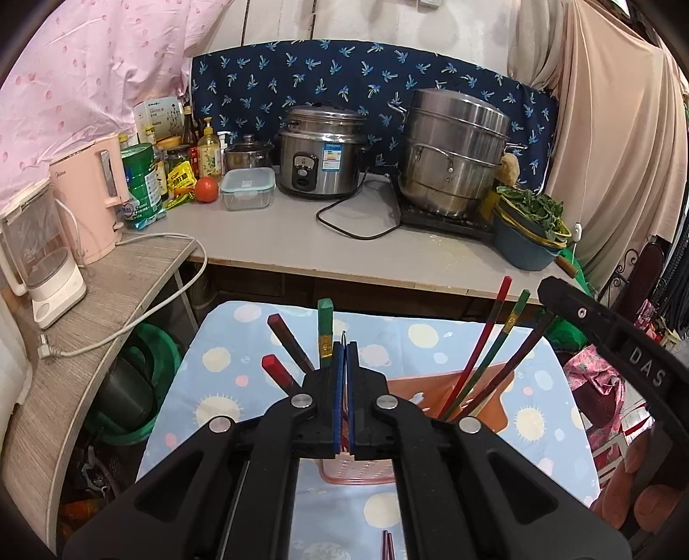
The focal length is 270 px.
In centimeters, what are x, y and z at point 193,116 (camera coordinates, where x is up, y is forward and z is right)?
(67.2, 80.4, -62.2)

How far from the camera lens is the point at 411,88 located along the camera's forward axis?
0.725m

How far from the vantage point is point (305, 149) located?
2.060 feet

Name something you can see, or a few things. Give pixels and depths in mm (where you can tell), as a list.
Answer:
- steel steamer pot (452, 155): 527 mm
- blender (39, 259)
- pink slotted utensil basket (358, 472): 200 mm
- rice cooker (321, 157): 640 mm
- grey counter (302, 241): 556 mm
- pink kettle (93, 198)

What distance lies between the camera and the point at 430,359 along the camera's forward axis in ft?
1.290

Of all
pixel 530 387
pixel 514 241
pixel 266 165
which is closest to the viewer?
pixel 530 387

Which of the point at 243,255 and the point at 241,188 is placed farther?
the point at 241,188

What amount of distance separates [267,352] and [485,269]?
50.7cm

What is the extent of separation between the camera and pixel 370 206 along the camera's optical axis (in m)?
0.748

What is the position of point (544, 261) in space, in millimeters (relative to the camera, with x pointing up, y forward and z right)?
(48, 557, 528)

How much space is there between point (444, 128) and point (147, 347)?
0.855m

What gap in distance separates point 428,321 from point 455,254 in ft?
0.746

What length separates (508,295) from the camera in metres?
0.503

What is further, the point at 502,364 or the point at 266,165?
the point at 266,165

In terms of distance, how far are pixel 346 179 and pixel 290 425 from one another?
0.733 m

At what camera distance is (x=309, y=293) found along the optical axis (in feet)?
2.130

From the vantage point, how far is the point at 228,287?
0.686 metres

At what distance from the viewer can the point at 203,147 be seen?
0.706 meters
